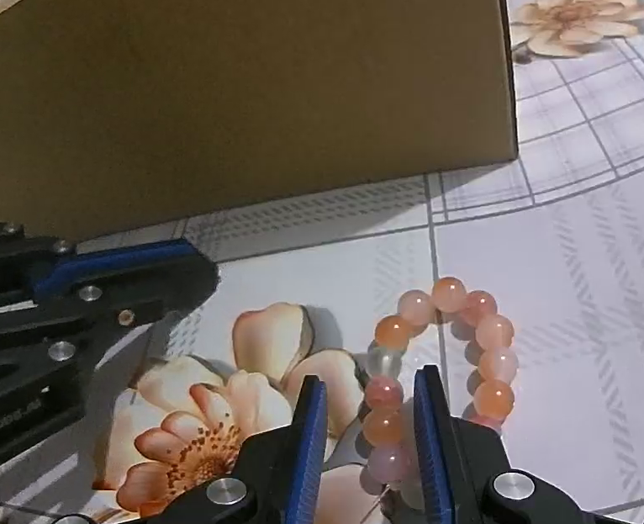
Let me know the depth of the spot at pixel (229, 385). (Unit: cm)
15 cm

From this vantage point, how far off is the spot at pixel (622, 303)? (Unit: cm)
12 cm

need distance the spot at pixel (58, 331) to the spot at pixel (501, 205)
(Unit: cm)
14 cm

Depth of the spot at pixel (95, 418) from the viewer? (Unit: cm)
16 cm

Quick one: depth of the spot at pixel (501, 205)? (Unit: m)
0.16 m

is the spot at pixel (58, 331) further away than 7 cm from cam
yep

